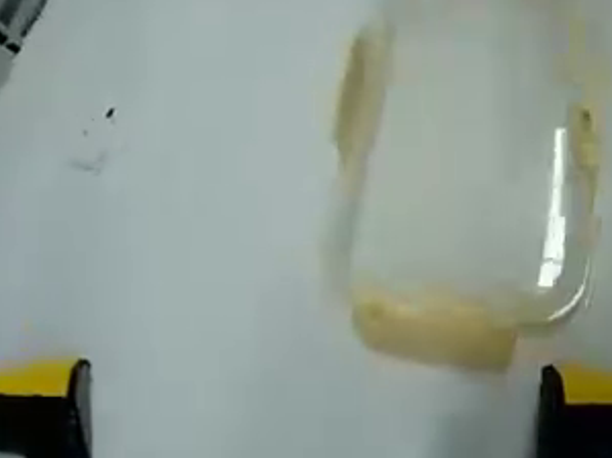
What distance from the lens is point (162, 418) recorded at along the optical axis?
0.223m

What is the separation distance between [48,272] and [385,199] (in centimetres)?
31.4

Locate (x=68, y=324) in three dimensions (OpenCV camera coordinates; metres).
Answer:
(-0.186, 0.081, 0.300)

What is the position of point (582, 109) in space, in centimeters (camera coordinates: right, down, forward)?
(11.6, -4.6, 14.9)

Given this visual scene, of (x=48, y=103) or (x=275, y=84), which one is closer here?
(x=275, y=84)

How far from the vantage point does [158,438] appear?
221 mm

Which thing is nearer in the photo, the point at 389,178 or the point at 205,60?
the point at 389,178

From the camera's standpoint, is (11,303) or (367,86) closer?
(367,86)

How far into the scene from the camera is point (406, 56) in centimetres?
20.3

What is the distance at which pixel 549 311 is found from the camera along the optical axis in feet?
0.458

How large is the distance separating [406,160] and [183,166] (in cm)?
15.0

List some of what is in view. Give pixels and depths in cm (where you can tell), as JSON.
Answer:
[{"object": "clear plastic container", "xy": [467, 142]}, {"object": "white table", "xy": [181, 275], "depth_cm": 24.5}, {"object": "yellow latch", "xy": [436, 326], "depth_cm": 16.1}]

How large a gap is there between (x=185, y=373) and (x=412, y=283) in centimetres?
13.4

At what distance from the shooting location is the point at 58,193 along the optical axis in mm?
370

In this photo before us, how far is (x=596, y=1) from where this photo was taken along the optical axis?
0.497 ft

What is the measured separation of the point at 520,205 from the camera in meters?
0.156

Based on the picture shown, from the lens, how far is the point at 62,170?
0.379 m

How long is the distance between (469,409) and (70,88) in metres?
0.506
